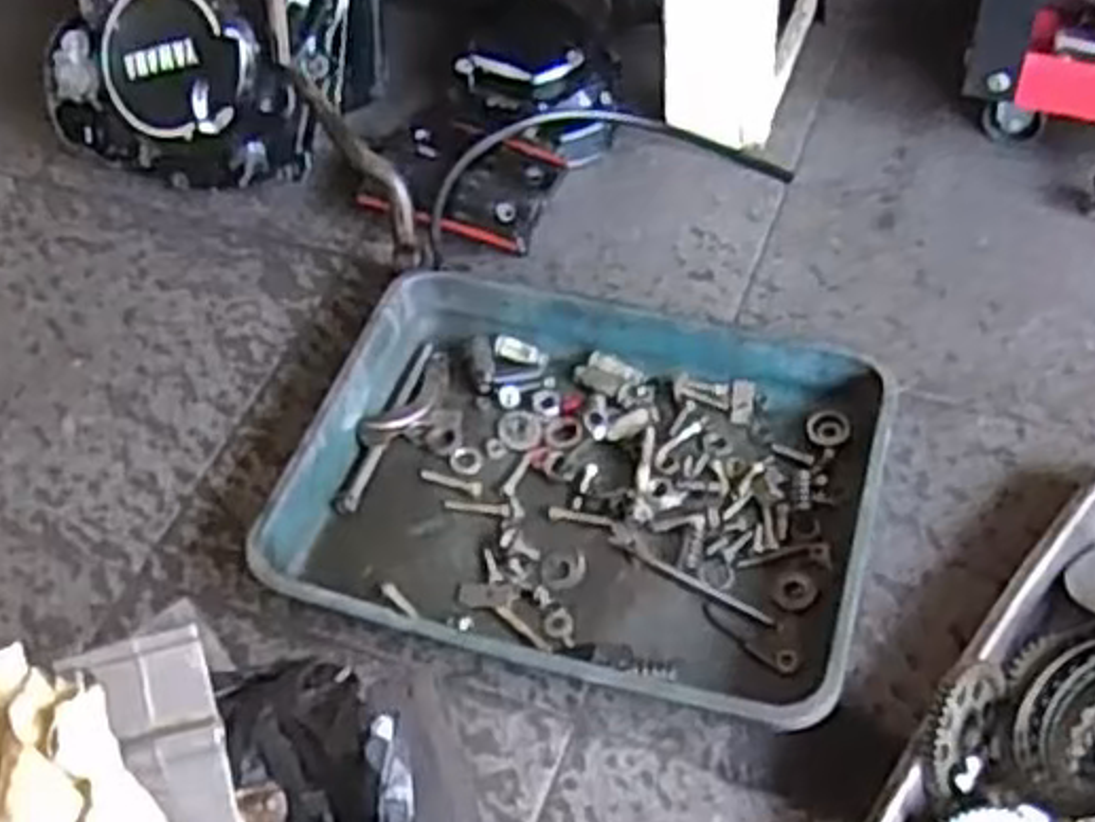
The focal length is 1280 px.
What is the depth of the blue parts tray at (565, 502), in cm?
81.5
